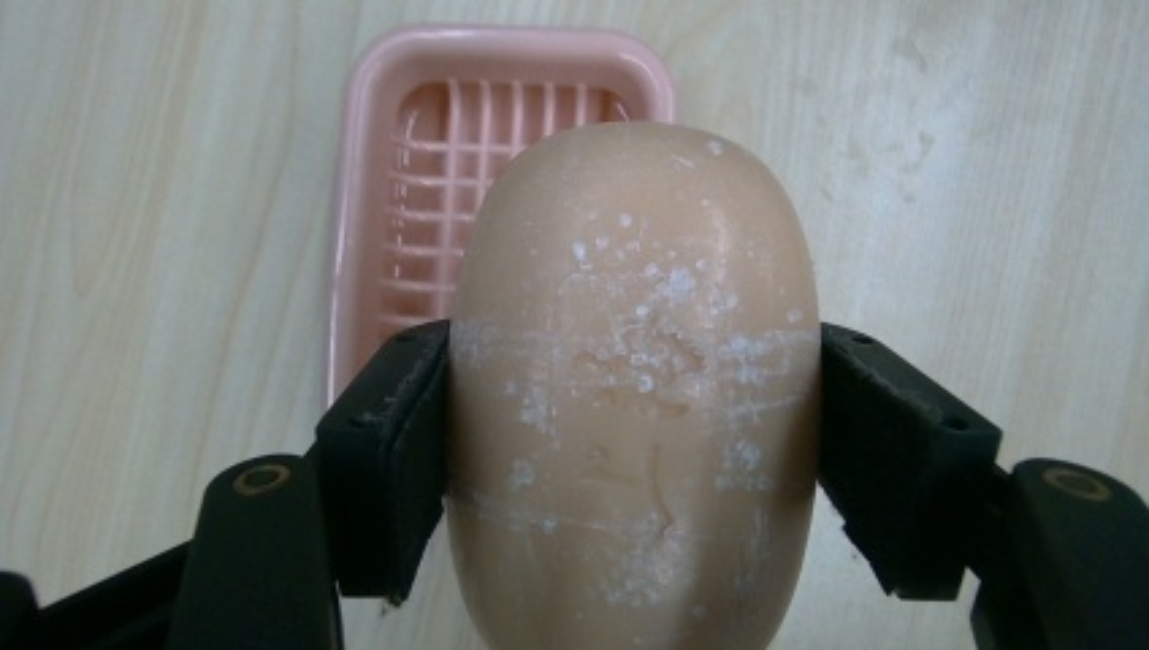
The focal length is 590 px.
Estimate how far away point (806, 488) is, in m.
0.083
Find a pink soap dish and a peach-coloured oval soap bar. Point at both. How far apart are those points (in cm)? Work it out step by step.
Pink soap dish: at (464, 90), depth: about 16.1 cm
Peach-coloured oval soap bar: at (632, 461), depth: about 7.3 cm
Difference across the image: about 9.0 cm
Depth difference = 16.1 - 7.3 = 8.8 cm
Total distance = sqrt(difference across the image^2 + depth difference^2) = sqrt(9.0^2 + 8.8^2) = 12.6 cm
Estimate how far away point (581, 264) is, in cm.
7.5
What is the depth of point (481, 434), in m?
0.079
